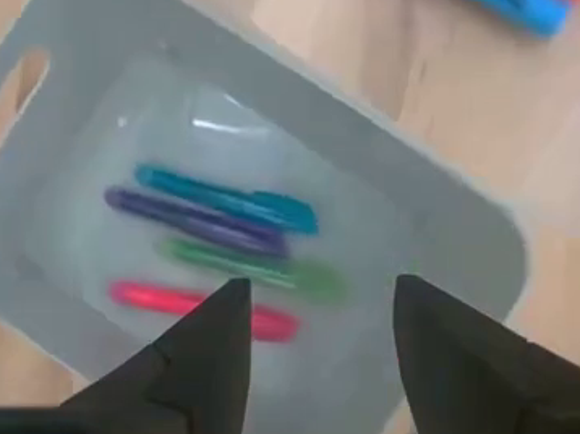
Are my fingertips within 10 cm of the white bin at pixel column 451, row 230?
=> no
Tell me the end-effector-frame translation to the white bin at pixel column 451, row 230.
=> right by 6.7 cm, down by 3.4 cm, forward by 11.7 cm
